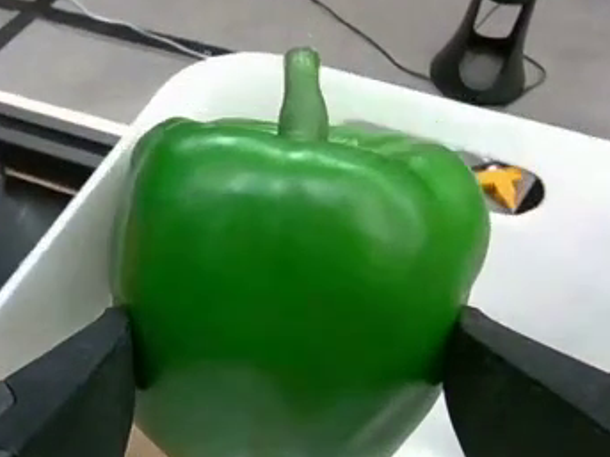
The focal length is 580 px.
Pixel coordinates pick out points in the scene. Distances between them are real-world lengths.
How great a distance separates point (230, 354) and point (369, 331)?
0.94 inches

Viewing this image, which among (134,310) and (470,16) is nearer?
(134,310)

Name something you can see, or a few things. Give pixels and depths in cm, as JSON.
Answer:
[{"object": "glossy green pepper", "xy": [296, 287], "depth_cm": 9.4}]

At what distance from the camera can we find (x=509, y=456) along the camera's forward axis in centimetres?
8.6

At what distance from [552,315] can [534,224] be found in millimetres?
24

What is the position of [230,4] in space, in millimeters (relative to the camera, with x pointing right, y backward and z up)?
(-238, -1815, 703)

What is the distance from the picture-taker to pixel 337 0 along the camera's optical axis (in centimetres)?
186.2

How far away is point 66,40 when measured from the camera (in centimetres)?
165.1

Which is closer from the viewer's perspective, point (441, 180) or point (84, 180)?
point (441, 180)

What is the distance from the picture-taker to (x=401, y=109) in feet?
0.505

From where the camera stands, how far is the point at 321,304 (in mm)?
95

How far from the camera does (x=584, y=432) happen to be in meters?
0.071

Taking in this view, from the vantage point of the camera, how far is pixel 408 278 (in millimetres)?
96

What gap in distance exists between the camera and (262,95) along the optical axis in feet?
0.523

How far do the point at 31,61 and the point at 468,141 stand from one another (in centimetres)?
170.8

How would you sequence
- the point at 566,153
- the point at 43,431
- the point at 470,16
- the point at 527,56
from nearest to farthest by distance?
1. the point at 43,431
2. the point at 566,153
3. the point at 470,16
4. the point at 527,56

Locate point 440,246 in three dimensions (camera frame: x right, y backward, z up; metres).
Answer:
(0.022, -0.099, -0.003)

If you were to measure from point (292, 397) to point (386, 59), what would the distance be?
168.4cm
